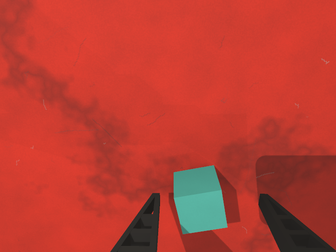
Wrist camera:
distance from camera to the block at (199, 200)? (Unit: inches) Depth: 5.7 inches.
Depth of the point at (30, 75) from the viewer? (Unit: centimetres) Estimated at 14.9 centimetres.
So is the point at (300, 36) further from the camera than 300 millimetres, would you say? no
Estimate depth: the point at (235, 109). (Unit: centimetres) It's roughly 15.5 centimetres from the lens.
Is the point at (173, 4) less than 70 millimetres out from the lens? no
